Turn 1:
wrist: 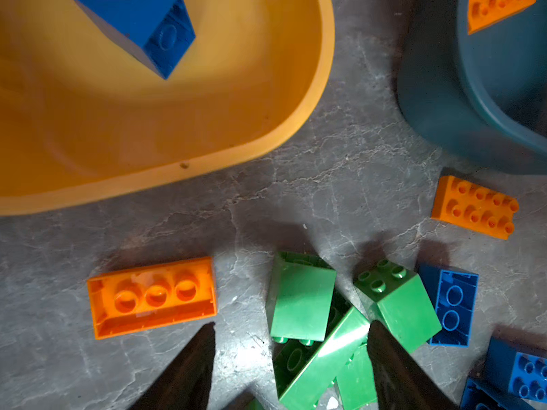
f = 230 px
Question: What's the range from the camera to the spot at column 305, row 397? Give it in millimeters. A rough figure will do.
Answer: 129 mm or so.

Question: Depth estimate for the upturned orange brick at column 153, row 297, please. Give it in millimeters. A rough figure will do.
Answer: It's 140 mm away.

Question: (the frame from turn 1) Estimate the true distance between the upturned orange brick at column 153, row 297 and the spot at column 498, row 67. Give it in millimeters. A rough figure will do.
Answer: Just about 291 mm.

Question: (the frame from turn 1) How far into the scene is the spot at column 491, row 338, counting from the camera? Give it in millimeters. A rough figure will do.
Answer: Close to 176 mm.

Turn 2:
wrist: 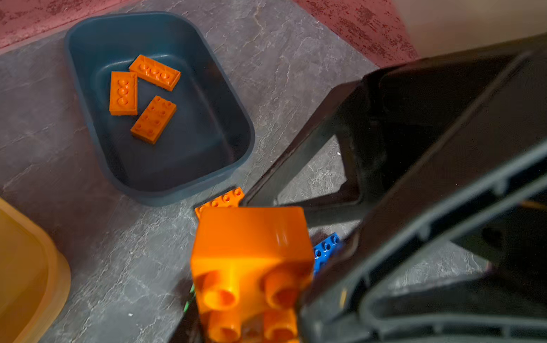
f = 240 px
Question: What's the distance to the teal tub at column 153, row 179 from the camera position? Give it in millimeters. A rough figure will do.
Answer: It's roughly 278 mm from the lens.

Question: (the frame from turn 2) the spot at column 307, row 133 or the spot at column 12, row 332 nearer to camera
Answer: The spot at column 307, row 133 sits closer.

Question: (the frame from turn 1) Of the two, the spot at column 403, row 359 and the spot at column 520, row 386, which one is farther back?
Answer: Looks like the spot at column 520, row 386.

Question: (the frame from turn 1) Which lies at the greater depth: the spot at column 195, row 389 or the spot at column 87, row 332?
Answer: The spot at column 87, row 332, it's more distant.

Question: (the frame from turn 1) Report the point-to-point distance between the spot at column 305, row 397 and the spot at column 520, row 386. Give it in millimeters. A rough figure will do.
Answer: I get 166 mm.

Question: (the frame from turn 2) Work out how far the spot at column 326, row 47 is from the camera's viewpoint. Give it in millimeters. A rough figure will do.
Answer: Around 519 mm.

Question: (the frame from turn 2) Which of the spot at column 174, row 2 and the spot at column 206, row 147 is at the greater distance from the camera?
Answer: The spot at column 174, row 2 is deeper.

